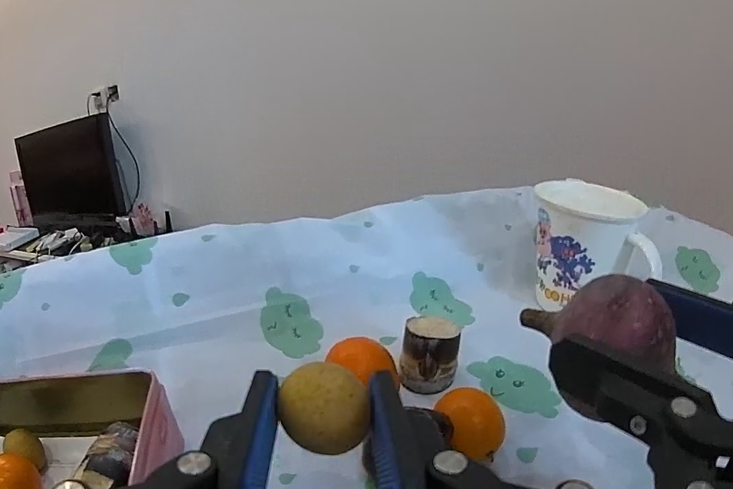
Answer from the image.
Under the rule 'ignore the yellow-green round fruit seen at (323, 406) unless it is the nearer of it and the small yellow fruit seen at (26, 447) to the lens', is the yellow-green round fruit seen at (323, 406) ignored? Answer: no
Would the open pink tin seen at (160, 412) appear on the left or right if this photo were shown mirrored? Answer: right
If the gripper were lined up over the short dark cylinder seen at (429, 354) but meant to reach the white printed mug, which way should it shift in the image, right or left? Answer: right
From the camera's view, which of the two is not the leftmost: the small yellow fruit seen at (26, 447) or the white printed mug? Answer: the white printed mug
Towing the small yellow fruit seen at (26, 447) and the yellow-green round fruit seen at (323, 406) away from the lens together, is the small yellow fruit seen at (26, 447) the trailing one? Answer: no
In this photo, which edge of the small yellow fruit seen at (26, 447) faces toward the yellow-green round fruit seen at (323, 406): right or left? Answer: right
